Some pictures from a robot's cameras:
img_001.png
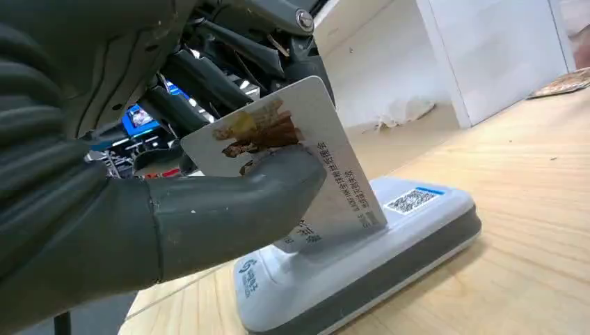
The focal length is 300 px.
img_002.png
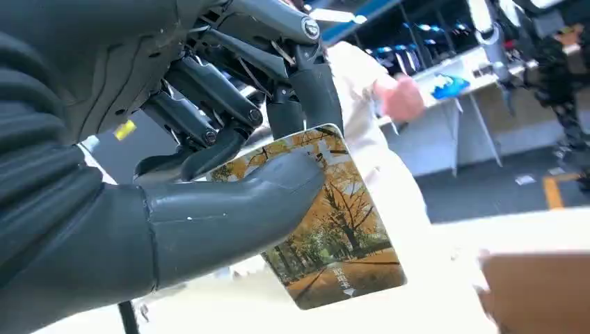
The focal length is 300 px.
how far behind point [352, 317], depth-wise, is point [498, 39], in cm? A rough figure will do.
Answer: 101 cm, approximately.
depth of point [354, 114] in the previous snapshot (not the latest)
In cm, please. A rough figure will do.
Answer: Looks like 86 cm.
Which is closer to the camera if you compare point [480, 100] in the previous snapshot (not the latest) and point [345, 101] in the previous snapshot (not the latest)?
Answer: I'd say point [480, 100] in the previous snapshot (not the latest).
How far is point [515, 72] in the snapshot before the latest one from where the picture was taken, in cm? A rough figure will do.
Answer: About 35 cm from the camera.
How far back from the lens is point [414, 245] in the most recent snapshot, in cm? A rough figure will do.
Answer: Maybe 46 cm.
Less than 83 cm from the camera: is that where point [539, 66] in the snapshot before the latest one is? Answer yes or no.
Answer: yes
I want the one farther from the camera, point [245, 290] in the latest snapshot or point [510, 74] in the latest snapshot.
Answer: Point [510, 74] in the latest snapshot is the farther one.
